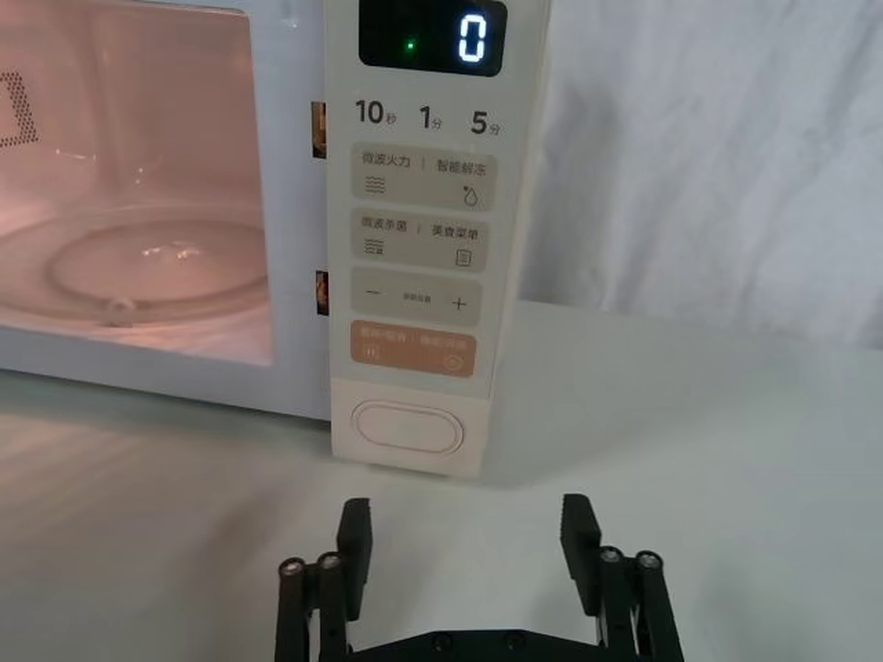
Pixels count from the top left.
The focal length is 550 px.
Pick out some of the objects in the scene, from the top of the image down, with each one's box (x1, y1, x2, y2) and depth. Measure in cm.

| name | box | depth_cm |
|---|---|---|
| white curtain | [523, 0, 883, 348] | 52.7 |
| white microwave oven | [0, 0, 549, 474] | 23.5 |

